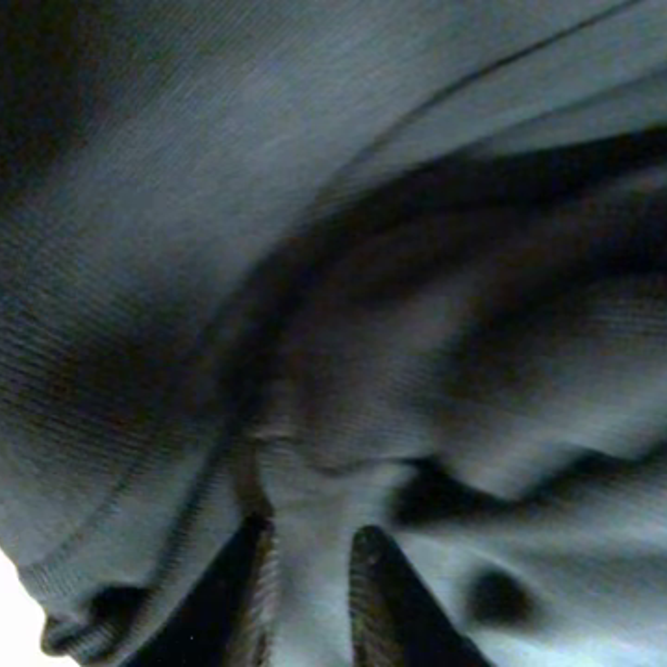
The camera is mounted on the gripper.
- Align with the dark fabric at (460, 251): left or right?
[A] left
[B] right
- [B] right
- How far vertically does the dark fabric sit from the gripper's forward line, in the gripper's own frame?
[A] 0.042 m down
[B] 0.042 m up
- [B] 0.042 m up
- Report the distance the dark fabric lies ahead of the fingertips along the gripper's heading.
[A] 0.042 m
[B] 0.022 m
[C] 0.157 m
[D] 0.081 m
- [B] 0.022 m
